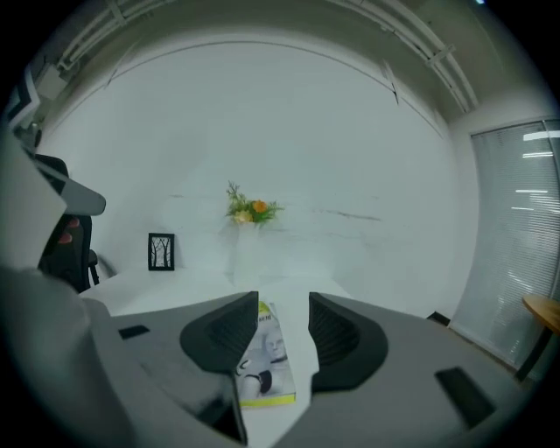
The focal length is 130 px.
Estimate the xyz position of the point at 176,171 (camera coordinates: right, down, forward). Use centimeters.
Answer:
(-45.9, -23.9, 45.9)

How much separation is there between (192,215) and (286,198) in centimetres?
39.8

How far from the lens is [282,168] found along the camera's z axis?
20.74 inches

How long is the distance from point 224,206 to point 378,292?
0.97 m

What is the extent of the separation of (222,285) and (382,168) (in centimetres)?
96.6

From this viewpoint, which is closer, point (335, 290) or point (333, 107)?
point (335, 290)

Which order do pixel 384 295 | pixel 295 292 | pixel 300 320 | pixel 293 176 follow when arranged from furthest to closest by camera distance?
pixel 384 295
pixel 293 176
pixel 295 292
pixel 300 320

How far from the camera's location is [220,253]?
51.6 centimetres

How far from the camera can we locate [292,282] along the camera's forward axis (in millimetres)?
525

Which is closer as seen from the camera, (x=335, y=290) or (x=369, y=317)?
(x=369, y=317)

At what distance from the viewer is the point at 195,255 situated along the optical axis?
1.642 feet

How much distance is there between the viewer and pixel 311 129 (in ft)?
1.74

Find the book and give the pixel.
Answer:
[267,359]

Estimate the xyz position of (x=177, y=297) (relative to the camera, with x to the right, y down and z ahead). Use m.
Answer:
(-0.318, 0.217, 0.309)

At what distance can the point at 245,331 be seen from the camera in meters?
0.09

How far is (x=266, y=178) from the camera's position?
0.52m

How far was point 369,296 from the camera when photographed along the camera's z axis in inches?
25.68

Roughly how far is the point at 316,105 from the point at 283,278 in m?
0.86
